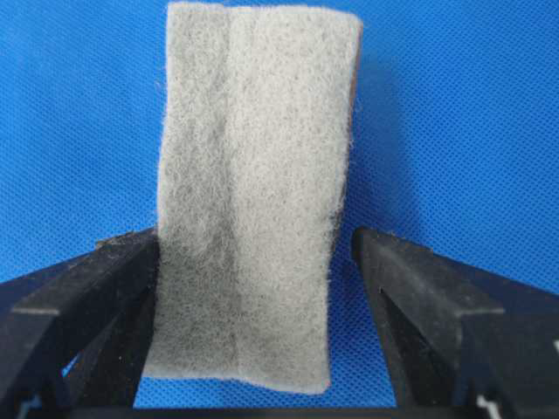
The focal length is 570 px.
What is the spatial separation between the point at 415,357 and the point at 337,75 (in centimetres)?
7.9

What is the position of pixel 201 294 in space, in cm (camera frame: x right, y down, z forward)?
(-2.1, 2.1, 15.9)

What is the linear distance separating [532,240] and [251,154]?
96 millimetres

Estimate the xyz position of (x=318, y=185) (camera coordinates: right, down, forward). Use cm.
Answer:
(1.1, -0.9, 15.2)

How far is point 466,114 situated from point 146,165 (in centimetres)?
10.9

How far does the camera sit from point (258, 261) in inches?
6.27

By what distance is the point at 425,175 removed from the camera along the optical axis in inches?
7.37

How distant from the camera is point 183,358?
0.160m

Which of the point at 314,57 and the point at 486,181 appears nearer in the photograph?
the point at 314,57

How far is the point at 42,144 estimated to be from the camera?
7.53 inches

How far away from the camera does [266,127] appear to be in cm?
15.8

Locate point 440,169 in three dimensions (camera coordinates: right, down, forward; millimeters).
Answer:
(54, -16, 188)

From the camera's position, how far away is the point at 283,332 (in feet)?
0.525

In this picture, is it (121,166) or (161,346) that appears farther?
(121,166)

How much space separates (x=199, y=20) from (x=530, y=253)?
0.411 feet

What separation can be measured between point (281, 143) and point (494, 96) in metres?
0.082

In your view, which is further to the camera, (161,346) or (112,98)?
(112,98)

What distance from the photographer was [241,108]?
0.510 feet

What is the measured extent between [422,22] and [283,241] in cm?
9.9

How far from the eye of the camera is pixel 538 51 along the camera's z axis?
19.3 centimetres

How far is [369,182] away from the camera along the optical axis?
0.187m
